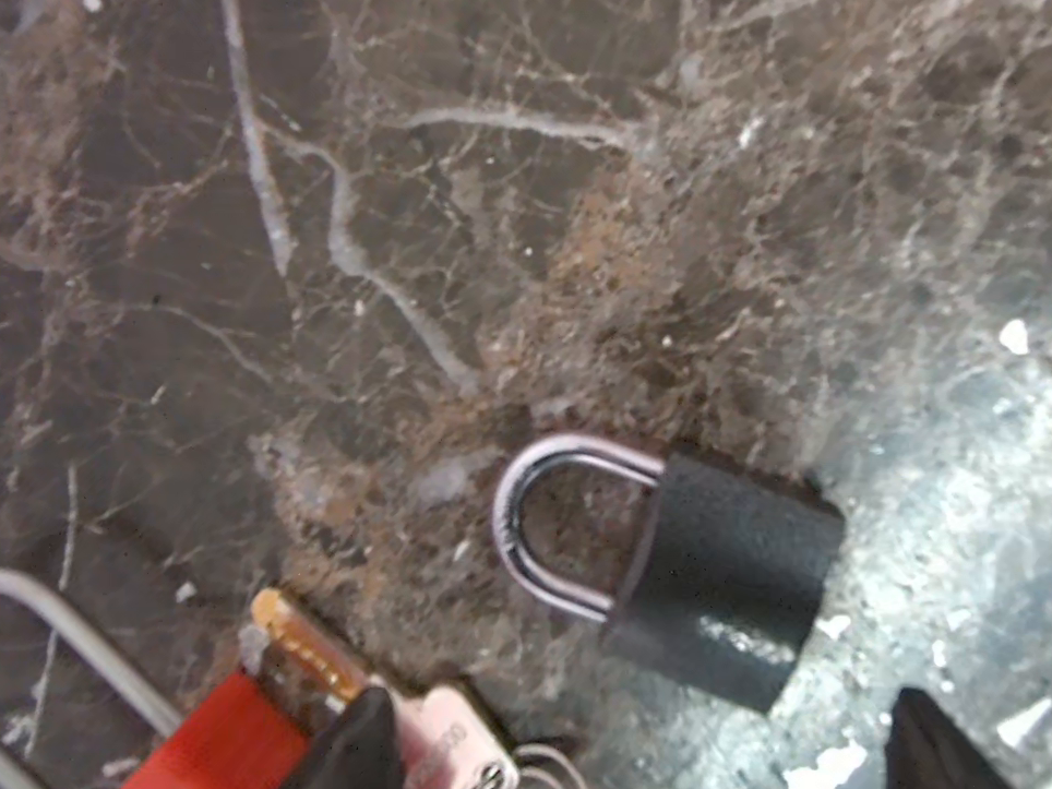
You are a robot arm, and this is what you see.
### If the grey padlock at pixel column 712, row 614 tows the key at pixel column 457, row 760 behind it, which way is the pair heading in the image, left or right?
Right.

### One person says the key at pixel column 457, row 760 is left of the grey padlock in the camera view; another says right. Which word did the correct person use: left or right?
Left.

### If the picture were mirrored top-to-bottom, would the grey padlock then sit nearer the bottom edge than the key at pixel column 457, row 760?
Yes.

